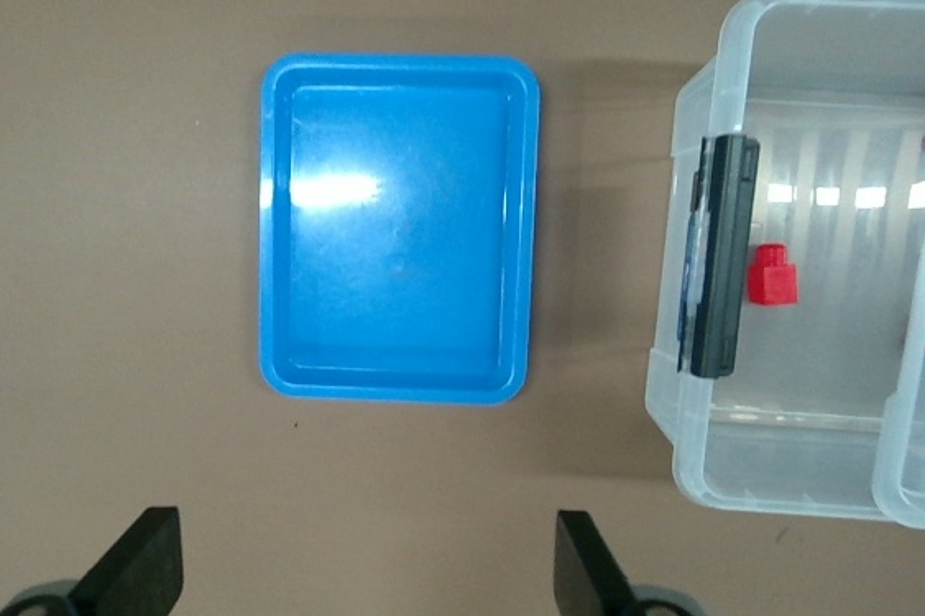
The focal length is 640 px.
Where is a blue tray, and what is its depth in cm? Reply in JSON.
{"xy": [400, 160], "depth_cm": 63.1}
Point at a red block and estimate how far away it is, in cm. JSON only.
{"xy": [773, 275], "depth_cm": 58.8}
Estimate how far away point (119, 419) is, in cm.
67.2
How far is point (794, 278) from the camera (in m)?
0.589
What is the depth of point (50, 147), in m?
0.643
